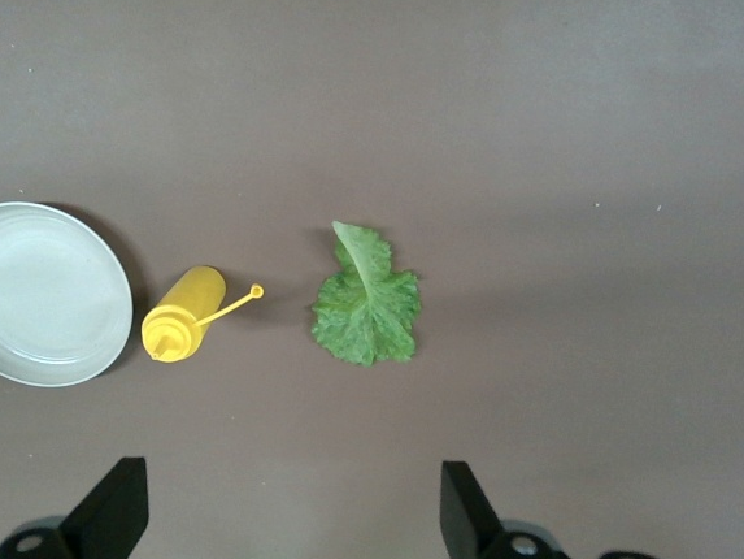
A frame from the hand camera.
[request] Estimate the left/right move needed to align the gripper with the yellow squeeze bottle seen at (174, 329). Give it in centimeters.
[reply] left by 10.8 cm
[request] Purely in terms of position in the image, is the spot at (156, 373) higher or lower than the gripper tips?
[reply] higher
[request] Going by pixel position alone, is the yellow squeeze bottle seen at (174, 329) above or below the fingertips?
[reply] above
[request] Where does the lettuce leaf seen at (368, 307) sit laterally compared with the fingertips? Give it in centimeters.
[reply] right by 5.1 cm
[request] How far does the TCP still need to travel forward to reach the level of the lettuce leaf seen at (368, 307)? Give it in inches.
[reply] 13.9 in
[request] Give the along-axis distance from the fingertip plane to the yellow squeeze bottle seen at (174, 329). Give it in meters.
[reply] 0.224 m
